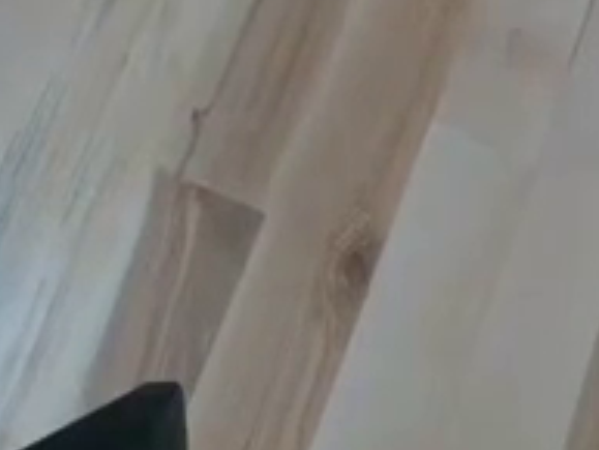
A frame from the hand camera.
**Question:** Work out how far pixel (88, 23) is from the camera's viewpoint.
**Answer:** 36 centimeters.

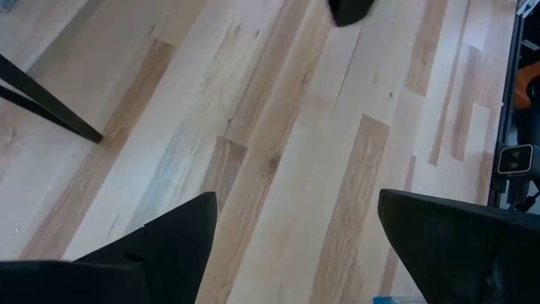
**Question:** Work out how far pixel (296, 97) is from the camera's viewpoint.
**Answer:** 39 centimeters.

